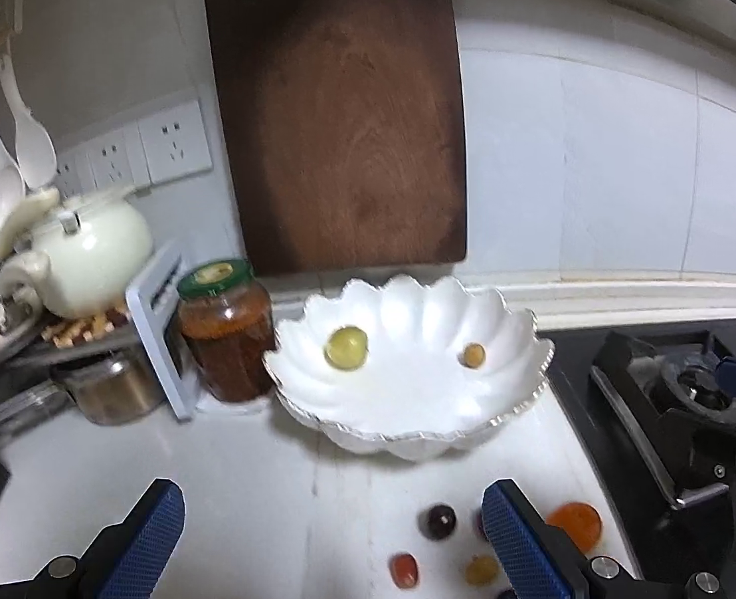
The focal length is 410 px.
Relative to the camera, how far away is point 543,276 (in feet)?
1.782

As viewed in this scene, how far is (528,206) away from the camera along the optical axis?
0.497m

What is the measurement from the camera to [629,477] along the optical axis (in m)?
0.287

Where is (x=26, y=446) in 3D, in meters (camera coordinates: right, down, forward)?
(-0.454, 0.174, 0.376)

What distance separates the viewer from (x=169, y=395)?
37.4cm

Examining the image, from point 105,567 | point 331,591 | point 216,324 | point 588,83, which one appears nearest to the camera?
point 105,567

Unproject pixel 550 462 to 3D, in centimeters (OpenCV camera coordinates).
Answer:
(16.9, 13.9, 32.2)

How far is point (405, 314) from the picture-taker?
1.698 ft

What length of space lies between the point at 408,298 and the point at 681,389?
34.6 centimetres

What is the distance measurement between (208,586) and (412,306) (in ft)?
1.285

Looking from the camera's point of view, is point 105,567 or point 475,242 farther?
point 475,242

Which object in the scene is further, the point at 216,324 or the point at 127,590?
the point at 216,324

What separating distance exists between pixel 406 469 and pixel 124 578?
0.303 meters

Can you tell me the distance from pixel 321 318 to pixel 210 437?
0.614 ft

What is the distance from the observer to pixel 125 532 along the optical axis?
0.068m

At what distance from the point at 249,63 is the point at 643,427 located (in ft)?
1.763

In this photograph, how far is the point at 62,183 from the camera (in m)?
0.437

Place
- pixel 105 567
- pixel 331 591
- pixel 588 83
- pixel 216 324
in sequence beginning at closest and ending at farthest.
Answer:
pixel 105 567 → pixel 331 591 → pixel 216 324 → pixel 588 83

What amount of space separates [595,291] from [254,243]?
477 mm

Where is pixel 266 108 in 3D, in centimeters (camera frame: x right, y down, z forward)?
(-10.6, -21.6, 40.9)

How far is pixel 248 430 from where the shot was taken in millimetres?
393

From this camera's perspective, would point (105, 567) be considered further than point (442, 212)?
No

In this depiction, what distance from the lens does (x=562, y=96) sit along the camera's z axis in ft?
1.409
